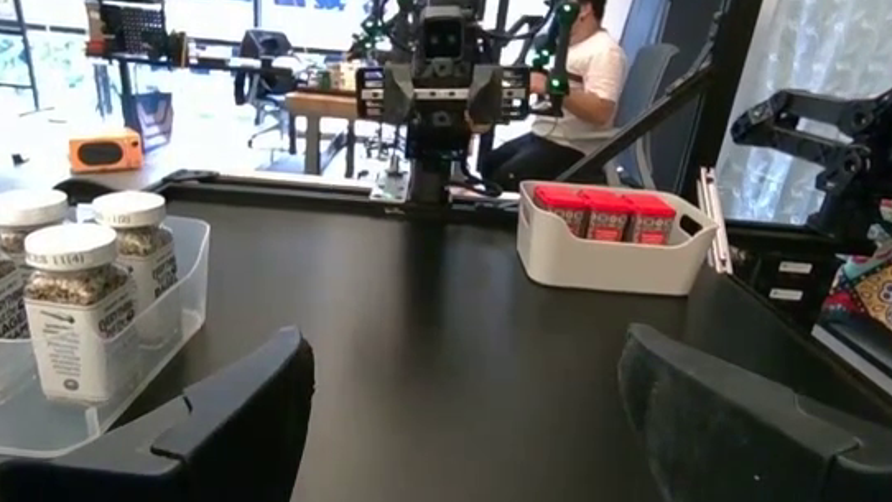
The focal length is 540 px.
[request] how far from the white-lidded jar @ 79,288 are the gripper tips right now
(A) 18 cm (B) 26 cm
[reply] (B)
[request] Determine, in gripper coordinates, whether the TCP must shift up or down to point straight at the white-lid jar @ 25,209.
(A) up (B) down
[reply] (B)
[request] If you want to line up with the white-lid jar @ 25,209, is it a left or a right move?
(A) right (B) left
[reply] (B)
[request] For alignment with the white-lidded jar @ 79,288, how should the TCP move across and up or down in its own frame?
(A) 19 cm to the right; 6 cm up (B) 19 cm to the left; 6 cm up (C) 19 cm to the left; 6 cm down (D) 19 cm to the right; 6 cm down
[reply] (C)
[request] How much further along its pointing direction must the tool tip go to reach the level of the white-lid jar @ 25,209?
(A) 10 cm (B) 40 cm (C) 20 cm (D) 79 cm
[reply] (C)
